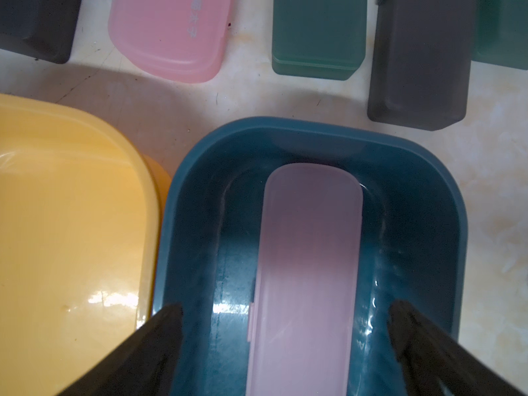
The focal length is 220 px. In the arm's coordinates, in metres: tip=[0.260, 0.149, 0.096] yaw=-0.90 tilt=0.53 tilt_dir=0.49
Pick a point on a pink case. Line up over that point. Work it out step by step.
Pink case: at (302, 308)
Spot straight below the gripper: (279, 275)
Offset right in the picture ≈ 0.017 m
Offset up in the picture ≈ -0.024 m
Picture right, in the arm's axes = (cos(yaw), sin(yaw)) = (cos(-0.90), sin(-0.90)) = (0.622, -0.783)
Picture up, in the arm's axes = (-sin(yaw), cos(yaw)) = (0.783, 0.622)
Move = offset right * picture right + offset up * picture up = 0.017 * (0.622, -0.783) + (-0.024) * (0.783, 0.622) = (-0.008, -0.028) m
New position = tip + move = (0.260, 0.149) + (-0.008, -0.028) = (0.252, 0.121) m
Distance to move = sqrt((-0.008)^2 + (-0.028)^2) = 0.029 m
Lined up before the move (within 0.02 m)? 0.029 >= 0.02, so no
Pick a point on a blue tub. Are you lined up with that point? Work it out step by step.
Blue tub: at (414, 212)
Spot straight below the gripper: (279, 275)
Offset right in the picture ≈ 0.096 m
Offset up in the picture ≈ 0.044 m
Picture right, in the arm's axes = (cos(yaw), sin(yaw)) = (cos(-0.90), sin(-0.90)) = (0.622, -0.783)
Picture up, in the arm's axes = (-sin(yaw), cos(yaw)) = (0.783, 0.622)
Move = offset right * picture right + offset up * picture up = 0.096 * (0.622, -0.783) + 0.044 * (0.783, 0.622) = (0.094, -0.048) m
New position = tip + move = (0.260, 0.149) + (0.094, -0.048) = (0.354, 0.101) m
Distance to move = sqrt(0.094^2 + (-0.048)^2) = 0.106 m
Lined up (within 0.02 m)? 0.106 >= 0.02, so no
